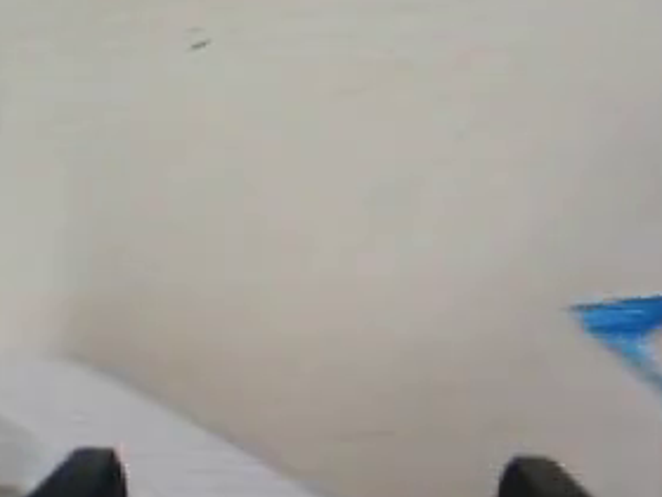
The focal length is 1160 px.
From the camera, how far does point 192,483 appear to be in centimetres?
29.0

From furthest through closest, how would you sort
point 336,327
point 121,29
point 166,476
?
point 121,29 > point 336,327 > point 166,476

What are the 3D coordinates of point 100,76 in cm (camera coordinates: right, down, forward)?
(-8.2, -6.1, 40.9)

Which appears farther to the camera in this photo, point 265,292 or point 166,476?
point 265,292

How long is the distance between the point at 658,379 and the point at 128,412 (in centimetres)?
16.1

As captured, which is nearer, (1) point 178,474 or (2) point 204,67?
(1) point 178,474

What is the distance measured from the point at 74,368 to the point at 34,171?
8.2 centimetres

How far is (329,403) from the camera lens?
0.337 metres

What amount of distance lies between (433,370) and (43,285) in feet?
0.527

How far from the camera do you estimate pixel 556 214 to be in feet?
1.004

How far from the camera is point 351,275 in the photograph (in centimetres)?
33.9

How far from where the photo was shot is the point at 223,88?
376mm

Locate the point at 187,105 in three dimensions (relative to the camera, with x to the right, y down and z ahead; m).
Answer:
(-0.048, -0.048, 0.384)

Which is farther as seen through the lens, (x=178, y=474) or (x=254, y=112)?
(x=254, y=112)

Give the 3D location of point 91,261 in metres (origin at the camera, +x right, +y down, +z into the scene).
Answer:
(-0.083, 0.005, 0.400)

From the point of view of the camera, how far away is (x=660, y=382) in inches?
9.61

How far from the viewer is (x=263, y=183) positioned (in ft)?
1.186

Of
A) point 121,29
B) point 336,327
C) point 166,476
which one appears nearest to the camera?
point 166,476

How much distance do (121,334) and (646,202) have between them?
0.180 meters

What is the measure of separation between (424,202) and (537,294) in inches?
1.71

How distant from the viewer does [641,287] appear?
0.954 ft

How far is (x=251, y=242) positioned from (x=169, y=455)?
0.079 metres

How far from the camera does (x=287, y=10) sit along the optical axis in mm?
365
